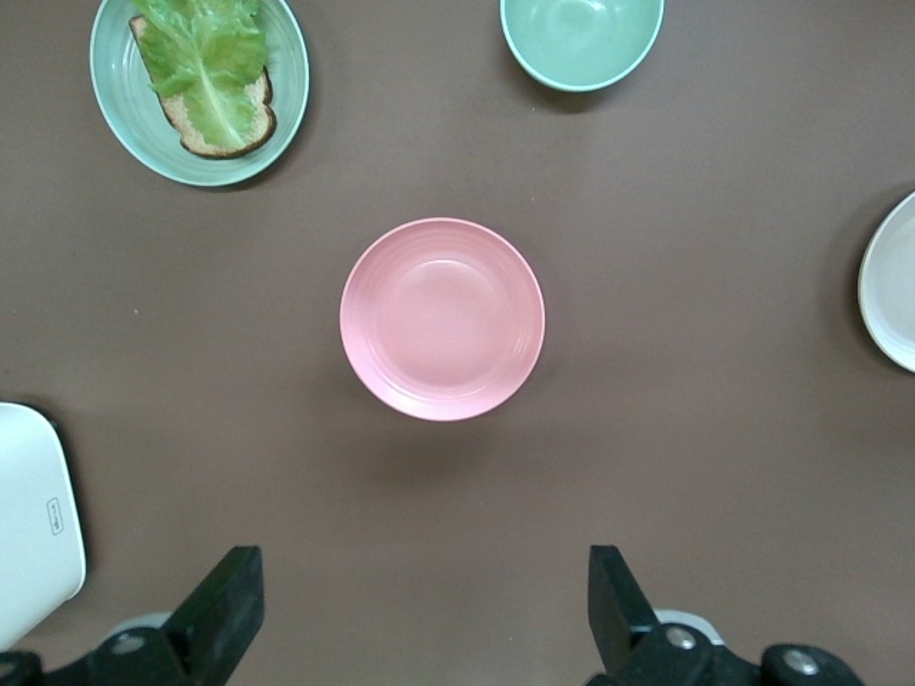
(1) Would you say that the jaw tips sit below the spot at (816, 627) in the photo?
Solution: no
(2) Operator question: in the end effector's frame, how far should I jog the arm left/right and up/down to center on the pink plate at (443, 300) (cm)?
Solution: 0.8 centimetres left / 7.6 centimetres up
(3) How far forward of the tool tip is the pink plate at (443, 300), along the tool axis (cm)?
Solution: about 39.7 centimetres
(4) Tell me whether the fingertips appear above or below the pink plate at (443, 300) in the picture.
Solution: below
